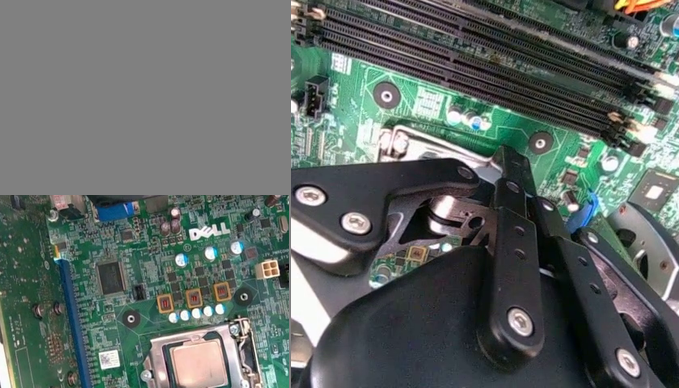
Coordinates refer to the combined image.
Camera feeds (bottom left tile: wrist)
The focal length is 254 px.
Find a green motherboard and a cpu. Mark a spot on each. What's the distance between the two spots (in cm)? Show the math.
Green motherboard: pixel (219, 259), depth ~ 16.5 cm
Cpu: pixel (200, 366), depth ~ 15.9 cm
Offset in the image plane ~ 6.9 cm
Depth offset = 16.5 - 15.9 = 0.6 cm
Distance = sqrt(offset in the image plane**2 + depth offset**2) = sqrt(6.9**2 + 0.6**2) = 6.9 cm
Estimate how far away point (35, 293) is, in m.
0.124
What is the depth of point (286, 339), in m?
0.163
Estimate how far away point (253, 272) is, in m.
0.164
